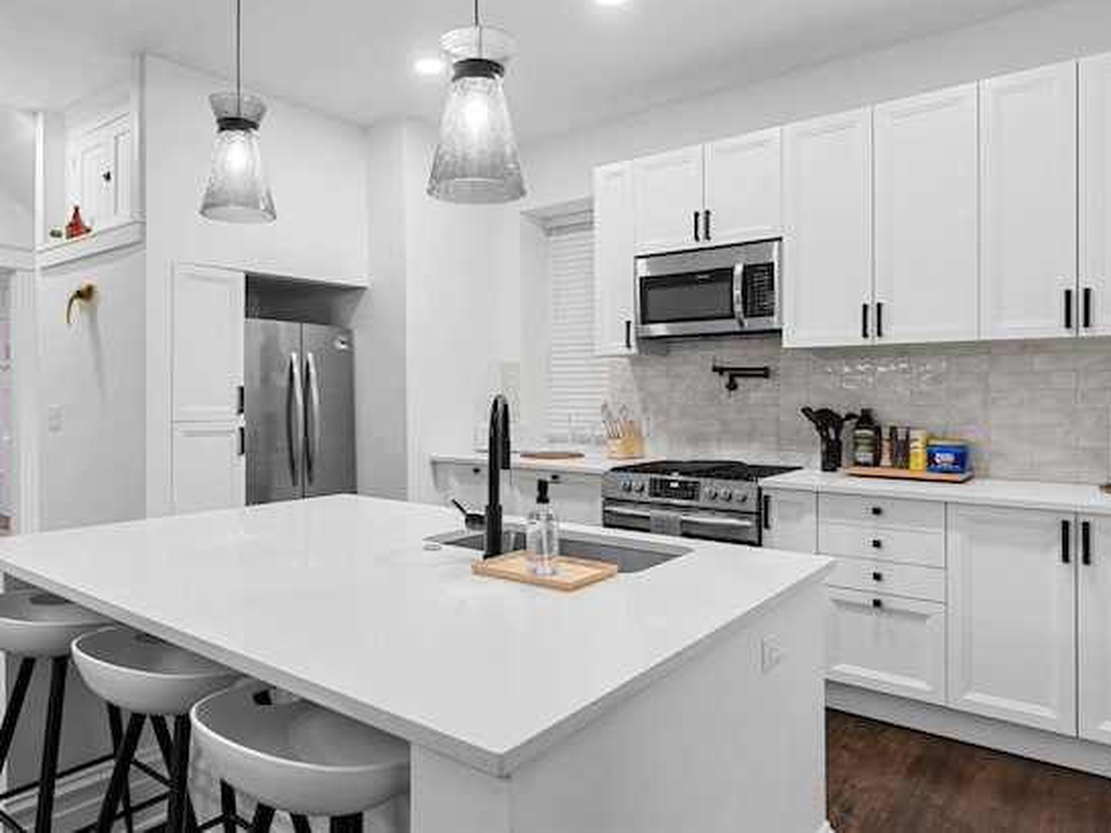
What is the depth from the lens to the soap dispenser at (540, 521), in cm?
173.3
